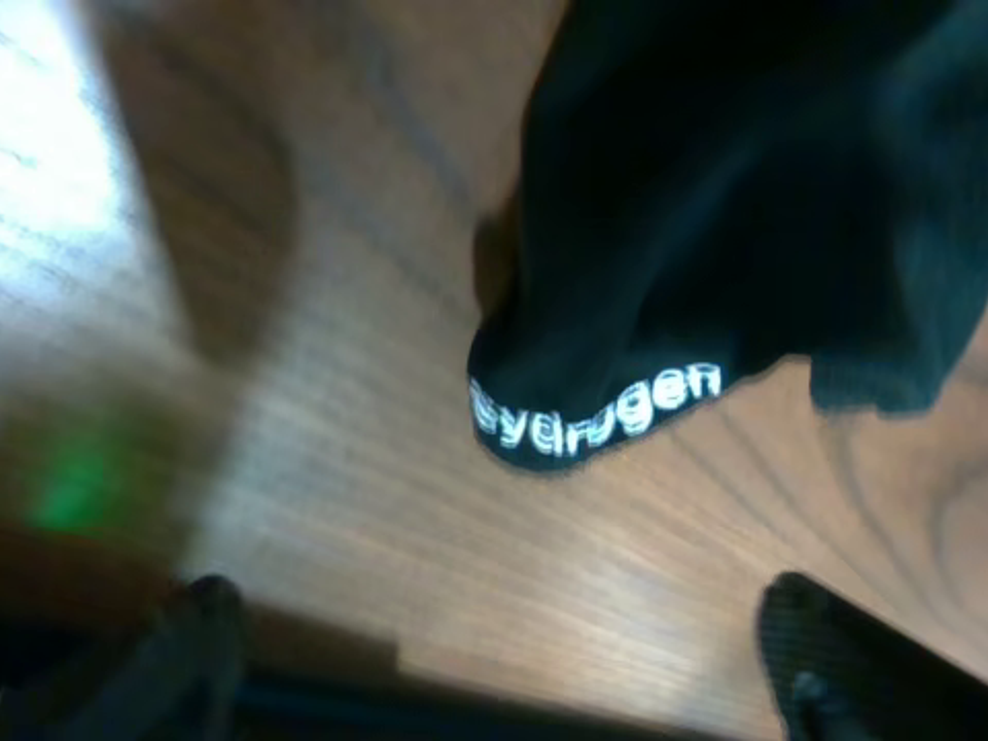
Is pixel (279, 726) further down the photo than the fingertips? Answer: yes
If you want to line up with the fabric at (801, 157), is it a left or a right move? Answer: right
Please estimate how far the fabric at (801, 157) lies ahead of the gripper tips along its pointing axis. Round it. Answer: 6 centimetres
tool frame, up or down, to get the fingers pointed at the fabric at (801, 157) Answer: up
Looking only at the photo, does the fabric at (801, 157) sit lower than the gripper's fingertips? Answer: no
